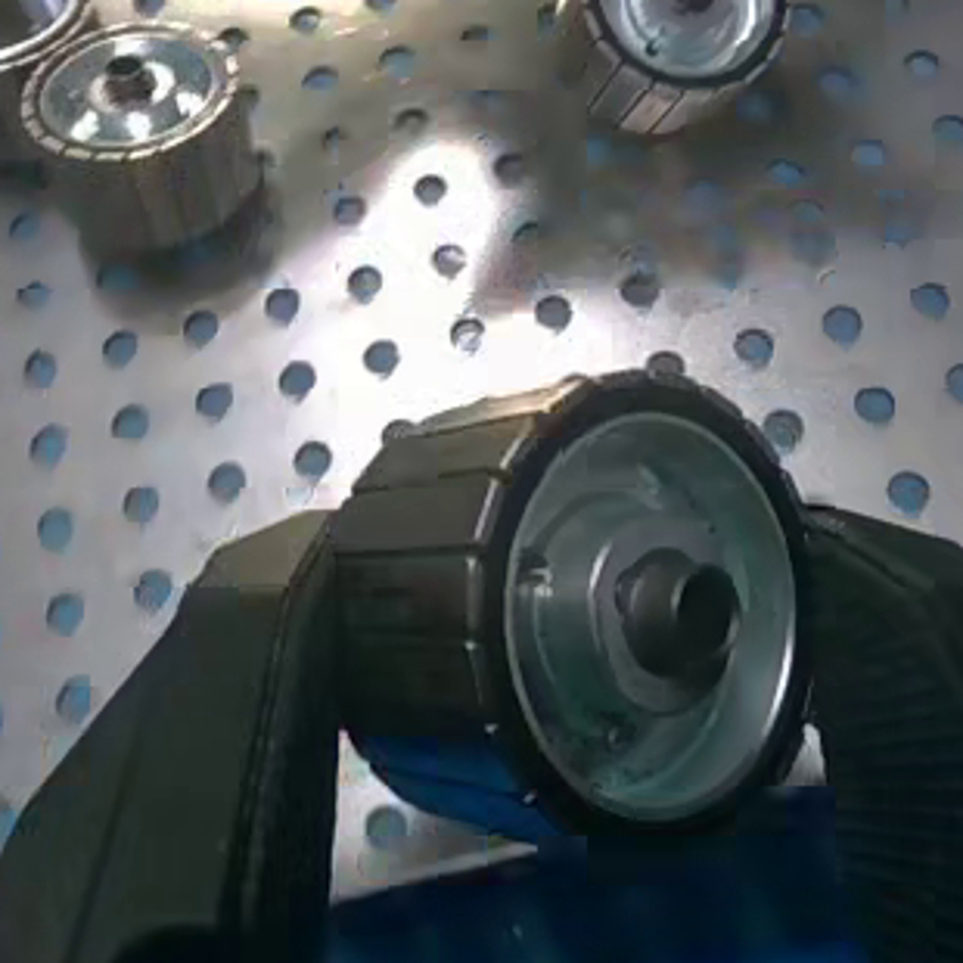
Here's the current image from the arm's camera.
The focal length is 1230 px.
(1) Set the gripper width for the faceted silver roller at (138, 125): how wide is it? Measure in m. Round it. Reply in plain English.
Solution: To grasp the faceted silver roller at (138, 125), the gripper must open about 0.04 m.
